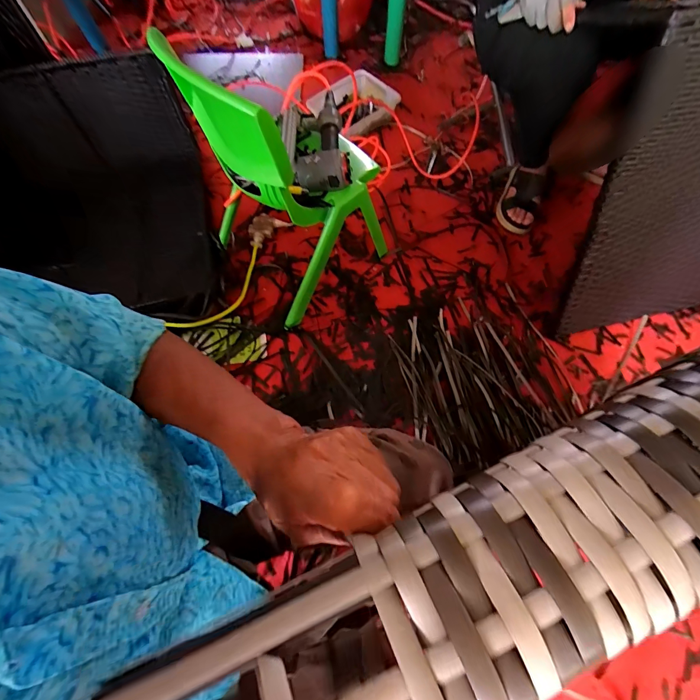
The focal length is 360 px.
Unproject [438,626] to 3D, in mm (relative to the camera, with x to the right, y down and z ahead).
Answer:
(29, 92, 120)

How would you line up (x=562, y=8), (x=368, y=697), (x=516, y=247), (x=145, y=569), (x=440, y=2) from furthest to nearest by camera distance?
(x=440, y=2), (x=516, y=247), (x=562, y=8), (x=145, y=569), (x=368, y=697)

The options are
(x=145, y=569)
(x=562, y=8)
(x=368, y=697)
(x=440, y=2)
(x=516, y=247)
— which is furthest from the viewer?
(x=440, y=2)

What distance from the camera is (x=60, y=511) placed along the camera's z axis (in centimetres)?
19.4

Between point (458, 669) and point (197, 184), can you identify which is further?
point (197, 184)

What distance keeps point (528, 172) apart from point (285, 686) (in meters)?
1.274

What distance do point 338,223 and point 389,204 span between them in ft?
1.238

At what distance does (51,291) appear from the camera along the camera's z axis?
9.82 inches

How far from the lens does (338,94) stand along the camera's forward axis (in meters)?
1.270

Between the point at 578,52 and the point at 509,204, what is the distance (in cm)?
41.3

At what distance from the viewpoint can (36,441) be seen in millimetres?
214

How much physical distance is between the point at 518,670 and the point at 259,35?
6.779 ft

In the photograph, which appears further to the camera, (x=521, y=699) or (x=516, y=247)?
(x=516, y=247)

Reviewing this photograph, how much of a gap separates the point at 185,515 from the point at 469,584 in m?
0.250

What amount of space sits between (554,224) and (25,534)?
1.261 metres

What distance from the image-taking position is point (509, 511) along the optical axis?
0.440 ft

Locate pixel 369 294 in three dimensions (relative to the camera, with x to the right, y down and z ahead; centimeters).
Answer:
(5.4, -15.3, 98.3)

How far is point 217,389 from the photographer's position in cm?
29.2

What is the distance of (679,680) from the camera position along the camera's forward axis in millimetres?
645

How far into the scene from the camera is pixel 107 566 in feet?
0.701

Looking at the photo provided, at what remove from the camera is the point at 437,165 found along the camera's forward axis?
46.87 inches

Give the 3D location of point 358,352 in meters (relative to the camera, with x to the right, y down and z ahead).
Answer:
(0.022, 0.005, 0.908)

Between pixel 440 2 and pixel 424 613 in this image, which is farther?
pixel 440 2
